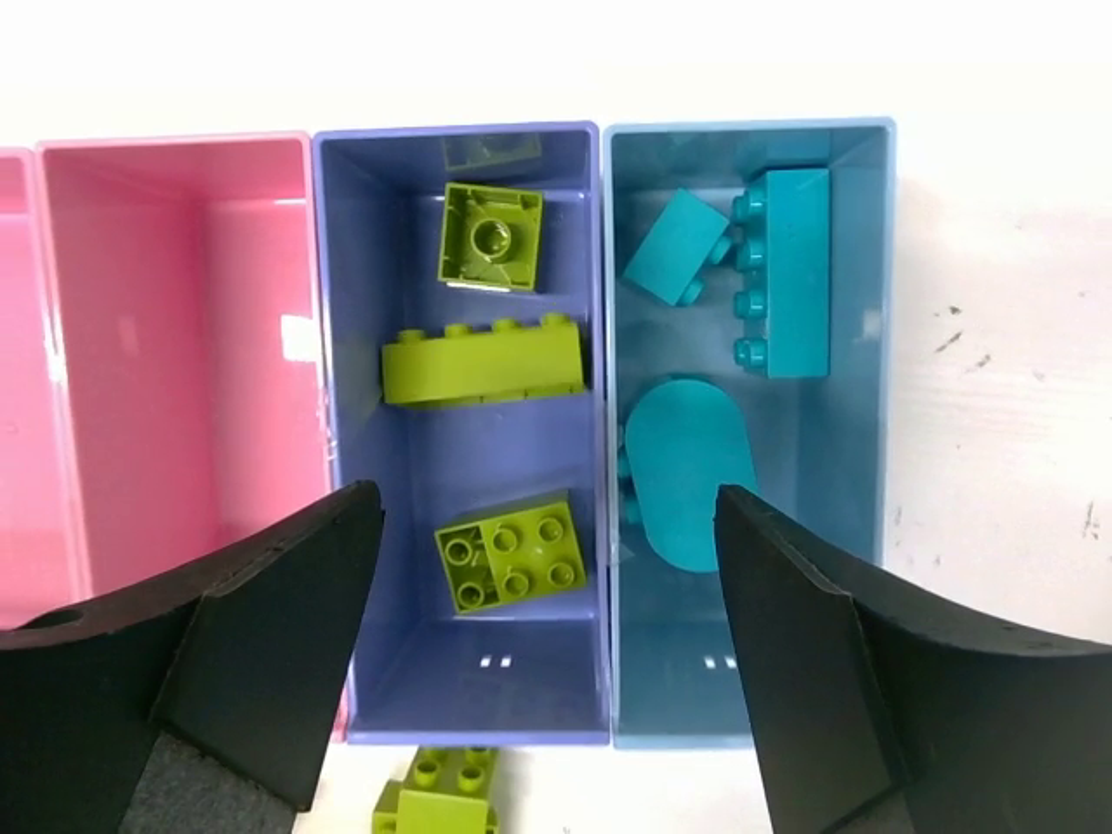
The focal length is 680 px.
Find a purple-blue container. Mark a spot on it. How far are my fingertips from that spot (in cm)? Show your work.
Where the fingertips would meet: pixel (544, 499), depth ≈ 14.9 cm
Purple-blue container: pixel (515, 673), depth ≈ 22.0 cm
Forward = object depth - fingertip depth = 22.0 - 14.9 = 7.1 cm
Right of the fingertips ≈ -1.2 cm
Down from the fingertips ≈ 6.5 cm
Straight-line distance = √(forward² + right² + down²) = √(7.1² + (-1.2)² + 6.5²) = 9.7 cm
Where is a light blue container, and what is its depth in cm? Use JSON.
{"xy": [817, 430], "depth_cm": 22.6}
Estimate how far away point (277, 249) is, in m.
0.245
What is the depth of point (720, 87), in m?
0.238
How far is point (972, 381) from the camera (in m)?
0.246
